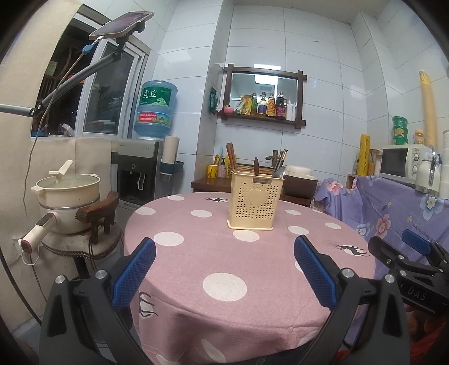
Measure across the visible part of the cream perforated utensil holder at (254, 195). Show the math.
Actual span ≈ 13.5 cm
Edges: (230, 200), (277, 204)
Span in the image = √((277 − 230)² + (204 − 200)²) = 47 px
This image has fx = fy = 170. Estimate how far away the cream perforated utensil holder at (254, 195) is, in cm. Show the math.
Depth = focal length × actual span / span in the image = 170 × 13.5 / 47 = 48.8 cm
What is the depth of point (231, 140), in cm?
150.1
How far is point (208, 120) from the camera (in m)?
1.29
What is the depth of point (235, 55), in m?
1.34
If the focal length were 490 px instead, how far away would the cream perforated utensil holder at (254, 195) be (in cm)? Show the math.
Depth = focal length × actual span / span in the image = 490 × 13.5 / 47 = 140.7 cm
